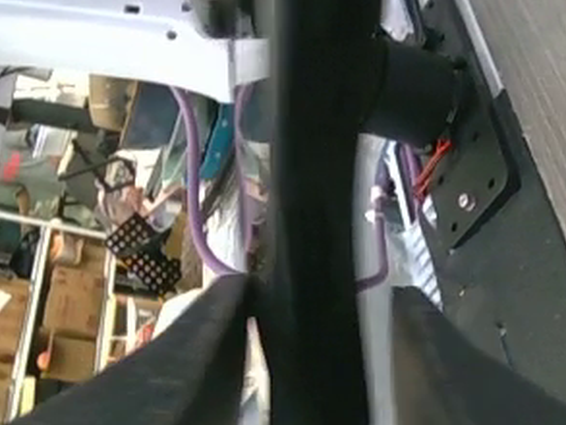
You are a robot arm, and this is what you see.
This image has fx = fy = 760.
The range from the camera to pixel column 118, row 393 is 8.9 cm.
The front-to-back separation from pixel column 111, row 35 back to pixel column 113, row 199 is 354.3 cm.
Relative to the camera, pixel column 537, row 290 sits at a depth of 37.8 cm.
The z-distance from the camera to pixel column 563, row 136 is 38.8 cm.
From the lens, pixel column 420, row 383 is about 10.2 cm away.
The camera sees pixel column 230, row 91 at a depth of 44.9 cm.
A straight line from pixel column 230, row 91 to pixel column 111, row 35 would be 7.4 cm long.
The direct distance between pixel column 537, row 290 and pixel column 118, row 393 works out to 32.5 cm.
